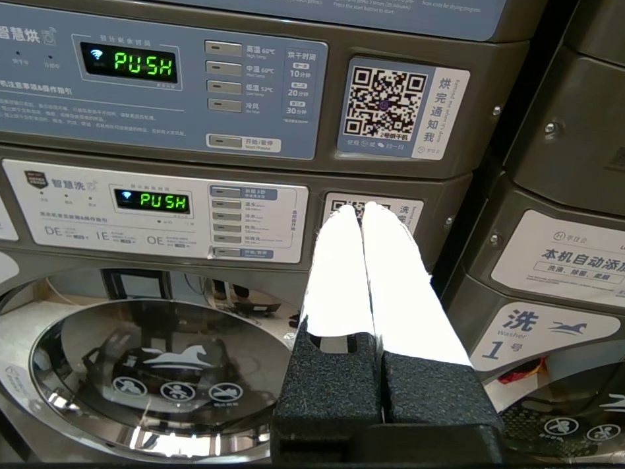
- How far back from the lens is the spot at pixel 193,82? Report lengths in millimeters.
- 341 mm
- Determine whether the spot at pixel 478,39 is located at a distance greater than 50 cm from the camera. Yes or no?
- No
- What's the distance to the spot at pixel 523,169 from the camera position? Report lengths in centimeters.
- 41.2 cm
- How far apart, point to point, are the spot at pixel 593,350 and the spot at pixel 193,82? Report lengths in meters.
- 0.578 m
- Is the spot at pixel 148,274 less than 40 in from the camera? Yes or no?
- Yes
